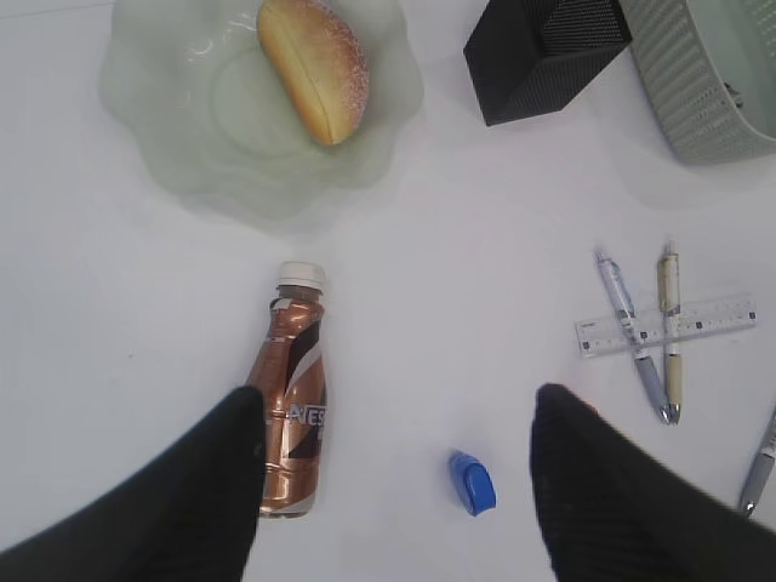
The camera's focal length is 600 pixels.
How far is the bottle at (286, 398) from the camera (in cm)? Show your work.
True size ≈ 16.2 cm
Opposite edges: (285, 263), (288, 517)
Size in pixels = √((288 − 285)² + (517 − 263)²) = 254 px
Depth = focal length × true size / size in pixels = 600 × 16.2 / 254 = 38.3 cm
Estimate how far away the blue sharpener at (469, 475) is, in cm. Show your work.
True size ≈ 4.2 cm
Opposite edges: (459, 452), (485, 510)
Size in pixels = √((485 − 459)² + (510 − 452)²) = 64 px
Depth = focal length × true size / size in pixels = 600 × 4.2 / 64 = 39.4 cm
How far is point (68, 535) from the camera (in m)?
0.071
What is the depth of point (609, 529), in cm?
8.3
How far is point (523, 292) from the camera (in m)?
0.477
